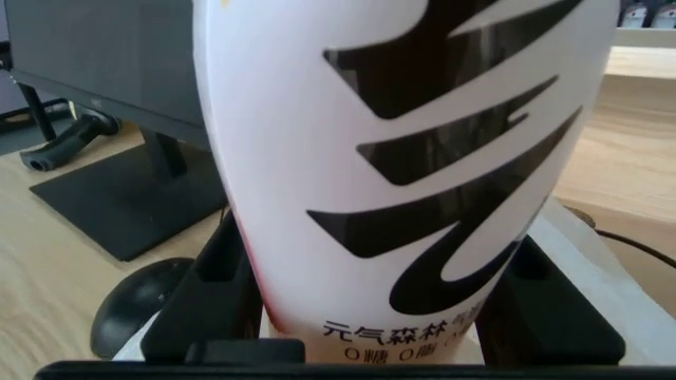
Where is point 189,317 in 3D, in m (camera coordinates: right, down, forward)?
(-0.030, 0.027, 0.072)

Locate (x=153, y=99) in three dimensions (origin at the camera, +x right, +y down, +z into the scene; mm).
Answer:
(-165, -81, 313)

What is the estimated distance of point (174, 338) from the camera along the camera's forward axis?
68 millimetres

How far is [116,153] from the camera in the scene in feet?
1.724

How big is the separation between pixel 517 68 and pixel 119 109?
391 millimetres

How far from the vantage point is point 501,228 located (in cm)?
6.4

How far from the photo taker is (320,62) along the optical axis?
45mm

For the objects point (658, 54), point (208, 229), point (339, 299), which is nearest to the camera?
point (339, 299)

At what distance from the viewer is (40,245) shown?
1.131ft

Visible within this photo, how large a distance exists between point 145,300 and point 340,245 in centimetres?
24.7

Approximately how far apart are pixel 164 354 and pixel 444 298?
0.055m

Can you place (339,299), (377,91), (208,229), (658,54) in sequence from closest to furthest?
(377,91)
(339,299)
(658,54)
(208,229)

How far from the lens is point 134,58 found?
318 mm

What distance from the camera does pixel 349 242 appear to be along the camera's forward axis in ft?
0.198

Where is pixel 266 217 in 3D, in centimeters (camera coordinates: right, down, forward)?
(-1.2, 0.5, 6.2)

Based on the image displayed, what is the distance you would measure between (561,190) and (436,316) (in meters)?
0.409

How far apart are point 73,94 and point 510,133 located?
0.484 meters

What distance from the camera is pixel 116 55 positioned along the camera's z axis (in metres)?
0.333

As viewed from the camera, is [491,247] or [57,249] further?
[57,249]

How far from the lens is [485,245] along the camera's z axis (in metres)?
0.065

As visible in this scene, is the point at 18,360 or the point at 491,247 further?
the point at 18,360

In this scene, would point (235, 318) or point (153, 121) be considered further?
point (153, 121)

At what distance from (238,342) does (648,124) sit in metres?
0.429
